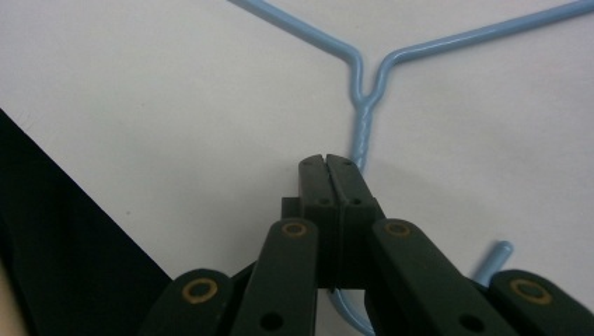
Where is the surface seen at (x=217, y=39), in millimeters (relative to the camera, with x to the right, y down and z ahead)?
(-32, -53, 125)

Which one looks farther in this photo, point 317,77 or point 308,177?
point 317,77

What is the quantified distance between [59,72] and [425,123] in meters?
0.15

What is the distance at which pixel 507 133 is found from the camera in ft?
0.36

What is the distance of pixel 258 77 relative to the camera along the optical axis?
12.2cm

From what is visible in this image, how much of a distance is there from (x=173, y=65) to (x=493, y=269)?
145mm

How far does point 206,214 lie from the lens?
11.8cm

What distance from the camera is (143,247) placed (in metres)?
0.12

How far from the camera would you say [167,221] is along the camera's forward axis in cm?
11.9

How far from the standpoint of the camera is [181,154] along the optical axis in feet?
0.40

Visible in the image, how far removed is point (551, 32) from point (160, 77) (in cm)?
15.3

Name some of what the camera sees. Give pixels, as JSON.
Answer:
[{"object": "blue hanger wire", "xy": [364, 126]}]

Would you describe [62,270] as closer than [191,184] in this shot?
No

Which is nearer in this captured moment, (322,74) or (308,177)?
(308,177)

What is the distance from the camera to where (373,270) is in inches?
2.74

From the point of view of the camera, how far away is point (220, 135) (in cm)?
12.1

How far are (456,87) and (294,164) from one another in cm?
6.7

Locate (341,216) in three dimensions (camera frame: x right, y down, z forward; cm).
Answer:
(1.1, 1.2, 7.3)
